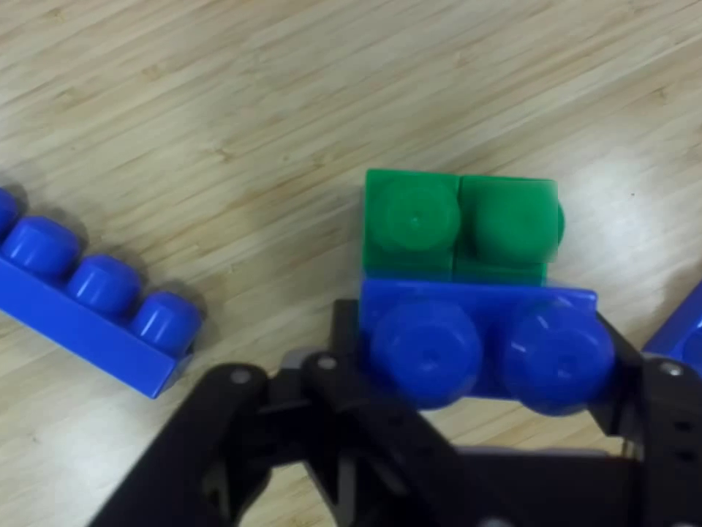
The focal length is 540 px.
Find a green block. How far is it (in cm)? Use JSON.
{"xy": [411, 198], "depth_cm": 16.1}
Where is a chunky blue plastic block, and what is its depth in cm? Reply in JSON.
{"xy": [5, 257], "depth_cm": 23.0}
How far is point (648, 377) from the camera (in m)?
0.119
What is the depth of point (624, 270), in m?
0.259
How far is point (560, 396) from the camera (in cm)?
13.2
